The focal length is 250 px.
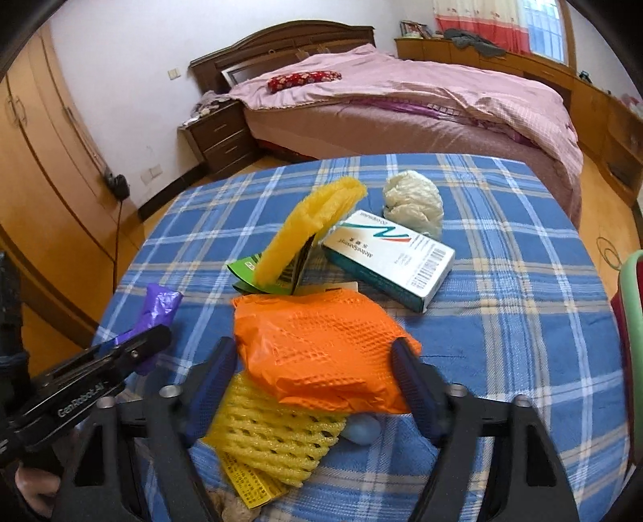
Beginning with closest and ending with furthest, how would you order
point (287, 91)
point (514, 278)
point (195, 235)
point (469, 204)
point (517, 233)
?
point (514, 278)
point (517, 233)
point (469, 204)
point (195, 235)
point (287, 91)

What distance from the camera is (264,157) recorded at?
1697mm

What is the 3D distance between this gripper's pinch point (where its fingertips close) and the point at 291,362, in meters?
0.036

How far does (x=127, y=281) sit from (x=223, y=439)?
281 millimetres

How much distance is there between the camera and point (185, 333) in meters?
0.189

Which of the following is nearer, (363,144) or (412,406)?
(412,406)

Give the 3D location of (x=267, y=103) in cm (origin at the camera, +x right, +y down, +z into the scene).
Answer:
(-29.3, -103.3, 121.7)

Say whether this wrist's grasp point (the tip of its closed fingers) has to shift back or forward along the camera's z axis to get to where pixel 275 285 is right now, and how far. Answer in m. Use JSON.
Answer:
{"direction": "forward", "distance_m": 0.038}

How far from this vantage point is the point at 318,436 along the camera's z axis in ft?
0.300

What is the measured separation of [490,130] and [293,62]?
1.919 m

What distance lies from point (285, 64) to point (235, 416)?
2.380 meters

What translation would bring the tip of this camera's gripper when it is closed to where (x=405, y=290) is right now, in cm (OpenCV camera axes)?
(5.5, -2.7, 1.8)

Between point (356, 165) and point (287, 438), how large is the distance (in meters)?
0.293

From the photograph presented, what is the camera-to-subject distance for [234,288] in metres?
0.207

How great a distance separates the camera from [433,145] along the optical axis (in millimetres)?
654

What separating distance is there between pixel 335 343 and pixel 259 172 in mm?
308

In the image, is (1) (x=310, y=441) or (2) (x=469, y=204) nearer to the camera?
(1) (x=310, y=441)

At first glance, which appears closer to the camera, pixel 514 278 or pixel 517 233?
pixel 514 278

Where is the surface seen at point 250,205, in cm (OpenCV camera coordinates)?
(-7.9, -8.3, 28.5)

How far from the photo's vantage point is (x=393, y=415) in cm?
11.9

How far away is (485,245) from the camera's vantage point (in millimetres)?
170

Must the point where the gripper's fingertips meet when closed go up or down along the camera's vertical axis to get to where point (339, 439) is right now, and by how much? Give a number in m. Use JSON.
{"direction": "down", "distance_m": 0.056}

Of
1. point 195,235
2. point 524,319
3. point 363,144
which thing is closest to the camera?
point 524,319

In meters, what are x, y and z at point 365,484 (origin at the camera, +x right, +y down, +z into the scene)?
(0.027, 0.113, 0.097)

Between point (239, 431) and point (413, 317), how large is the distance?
123mm

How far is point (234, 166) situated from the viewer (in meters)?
1.633

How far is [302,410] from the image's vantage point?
9.7 centimetres
